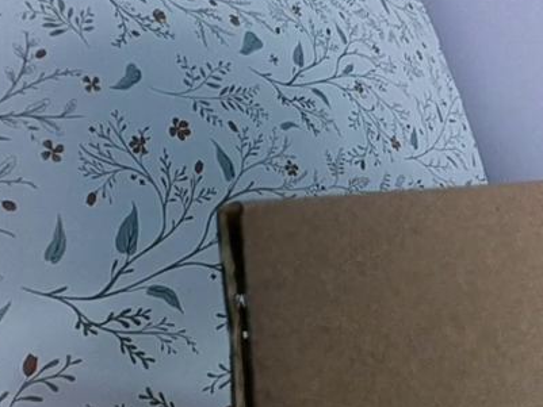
farther from lens, the point at (145, 177) or the point at (303, 35): The point at (303, 35).
camera range to the point at (114, 240): 26 cm.
depth at the point at (496, 57): 69 cm.
the point at (114, 240) / the point at (230, 137) distance: 12 cm.
deeper of the point at (270, 150) and the point at (348, 181): The point at (348, 181).
camera-to-point at (230, 137) distance: 34 cm.
3D distance between the point at (145, 177) and the point at (348, 181): 21 cm.
measured distance the point at (496, 57) to the point at (270, 150): 54 cm.
